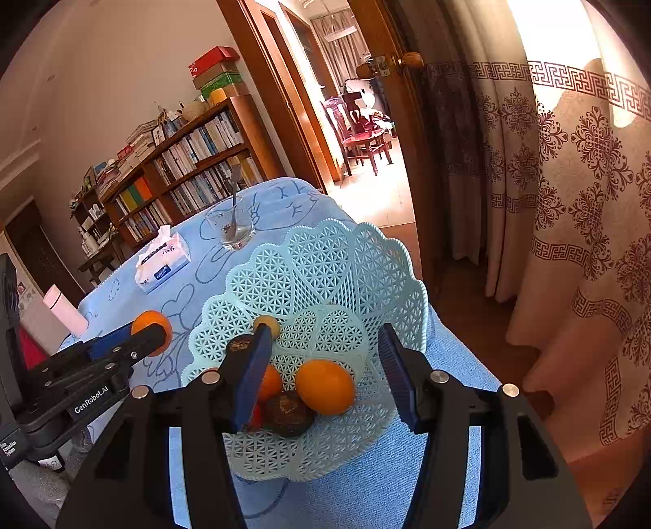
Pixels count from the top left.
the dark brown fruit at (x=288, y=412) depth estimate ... 15.0 cm
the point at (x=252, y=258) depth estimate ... 25.2 cm
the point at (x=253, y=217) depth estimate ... 46.7 cm
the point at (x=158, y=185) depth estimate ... 137.0 cm
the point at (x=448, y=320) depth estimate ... 88.5 cm
